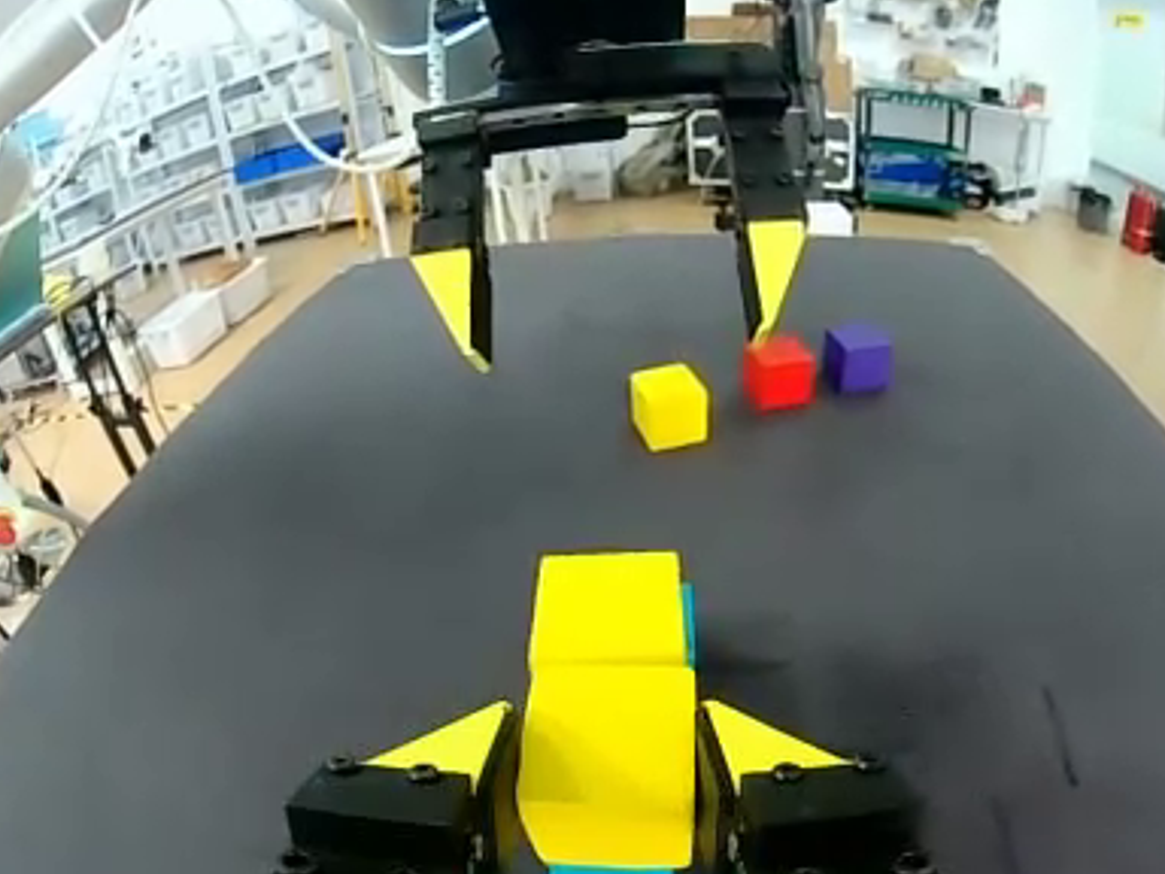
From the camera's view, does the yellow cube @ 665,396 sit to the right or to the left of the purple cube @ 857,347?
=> left
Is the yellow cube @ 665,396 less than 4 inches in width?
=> yes
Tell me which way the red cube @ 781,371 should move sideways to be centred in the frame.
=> left
